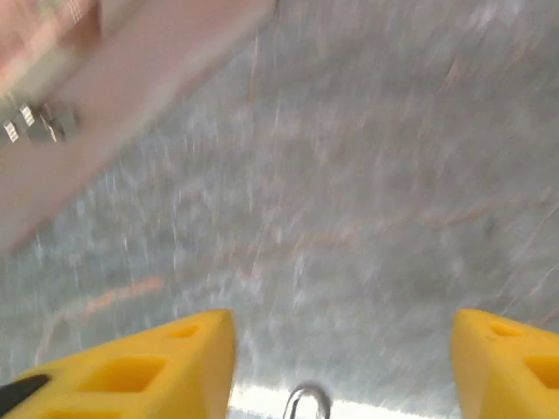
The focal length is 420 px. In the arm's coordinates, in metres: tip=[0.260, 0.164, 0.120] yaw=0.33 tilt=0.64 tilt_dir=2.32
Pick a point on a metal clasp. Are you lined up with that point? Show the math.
Metal clasp: pixel (36, 120)
Going straight down, the gripper lands at: (410, 273)
Gap right in the picture ≈ -0.159 m
Gap up in the picture ≈ 0.069 m
Picture right, in the arm's axes = (cos(yaw), sin(yaw)) = (cos(0.33), sin(0.33)) = (0.946, 0.324)
Picture up, in the arm's axes = (-sin(yaw), cos(yaw)) = (-0.324, 0.946)
Move = gap right × picture right + gap up × picture up = -0.159 × (0.946, 0.324) + 0.069 × (-0.324, 0.946) = (-0.173, 0.014) m
Goal = tip + move = (0.260, 0.164) + (-0.173, 0.014) = (0.087, 0.178) m
Length of the move = √((-0.173)² + 0.014²) = 0.174 m
Lined up (within 0.02 m)? 0.174 ≥ 0.02, so no
